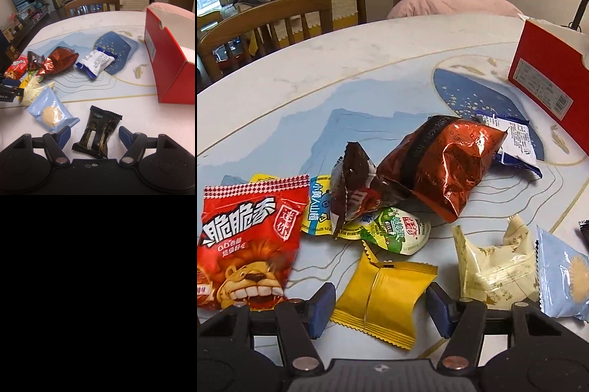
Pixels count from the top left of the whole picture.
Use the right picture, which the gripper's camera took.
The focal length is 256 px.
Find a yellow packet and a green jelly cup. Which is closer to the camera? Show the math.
Yellow packet: at (384, 307), depth ≈ 14.0 cm
Green jelly cup: at (401, 232), depth ≈ 17.0 cm
Depths: 14.0 < 17.0
Closer to the camera: yellow packet
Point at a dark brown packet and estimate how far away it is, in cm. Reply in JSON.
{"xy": [350, 188], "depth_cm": 15.5}
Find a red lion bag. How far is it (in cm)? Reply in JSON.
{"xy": [247, 239], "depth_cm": 15.1}
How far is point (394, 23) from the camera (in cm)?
39.2
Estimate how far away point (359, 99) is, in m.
0.262
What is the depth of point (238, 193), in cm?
18.0
